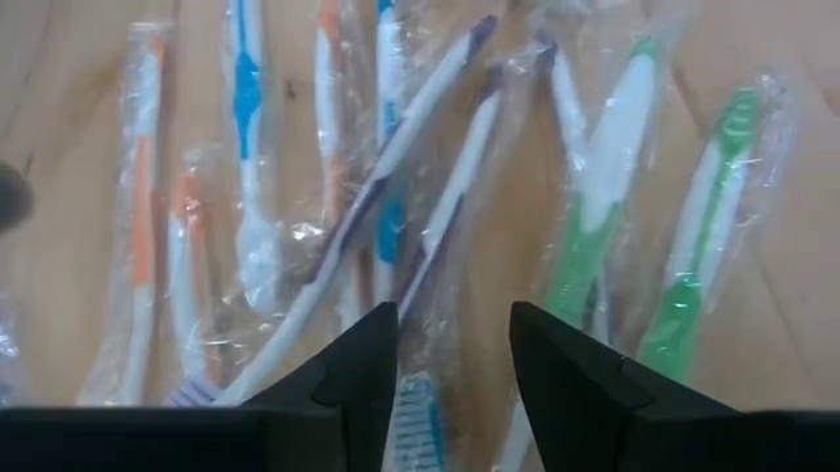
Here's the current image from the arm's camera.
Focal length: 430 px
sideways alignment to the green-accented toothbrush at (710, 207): Right by 8.1 cm.
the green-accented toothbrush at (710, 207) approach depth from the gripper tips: 3.4 cm.
